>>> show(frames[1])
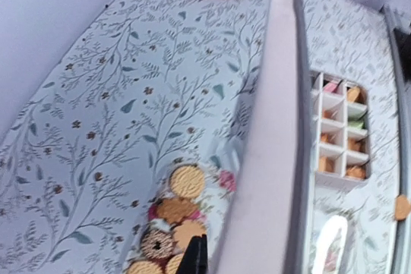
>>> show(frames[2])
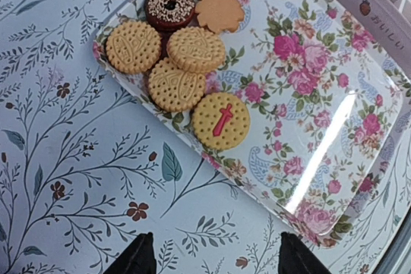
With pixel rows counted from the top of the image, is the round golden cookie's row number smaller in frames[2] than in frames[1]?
Yes.
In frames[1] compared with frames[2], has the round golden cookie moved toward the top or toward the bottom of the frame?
Toward the bottom.
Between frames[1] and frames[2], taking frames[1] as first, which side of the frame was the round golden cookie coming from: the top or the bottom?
The bottom.
